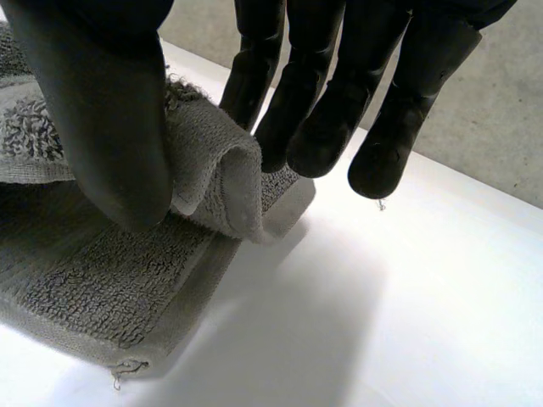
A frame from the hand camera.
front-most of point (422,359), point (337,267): Point (422,359)
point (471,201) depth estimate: 0.470 metres
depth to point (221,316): 0.161 metres
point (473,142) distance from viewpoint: 0.566 metres
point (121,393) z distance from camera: 0.118 metres
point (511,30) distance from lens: 0.501 metres
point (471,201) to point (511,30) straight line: 0.272 metres
